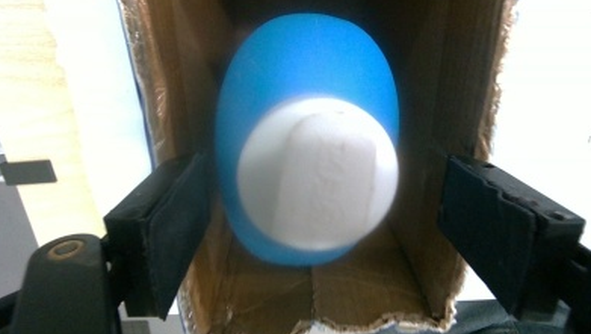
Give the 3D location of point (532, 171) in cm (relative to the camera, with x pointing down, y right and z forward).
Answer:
(0.4, 19.9, 27.6)

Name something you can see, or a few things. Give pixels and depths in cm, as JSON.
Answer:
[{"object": "box", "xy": [454, 71], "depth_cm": 10.7}]

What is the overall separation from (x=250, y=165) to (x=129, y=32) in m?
0.048

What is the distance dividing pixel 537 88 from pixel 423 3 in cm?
18.4

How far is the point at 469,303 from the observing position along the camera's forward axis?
18.06 inches

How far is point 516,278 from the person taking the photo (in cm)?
6.8

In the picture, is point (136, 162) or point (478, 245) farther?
point (136, 162)

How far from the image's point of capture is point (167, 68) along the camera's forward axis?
95 millimetres

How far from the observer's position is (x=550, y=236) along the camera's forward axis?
62 mm

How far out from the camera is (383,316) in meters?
0.122

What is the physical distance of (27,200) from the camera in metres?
0.298

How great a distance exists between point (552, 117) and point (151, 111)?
0.298m

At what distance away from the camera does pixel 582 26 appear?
237mm

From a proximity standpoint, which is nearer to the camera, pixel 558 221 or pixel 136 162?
pixel 558 221

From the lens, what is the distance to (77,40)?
23.9 cm

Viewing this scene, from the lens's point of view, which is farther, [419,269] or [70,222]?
[70,222]

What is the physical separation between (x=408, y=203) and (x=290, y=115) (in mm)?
93

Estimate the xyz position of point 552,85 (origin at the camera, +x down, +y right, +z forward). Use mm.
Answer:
(-63, 197, 251)
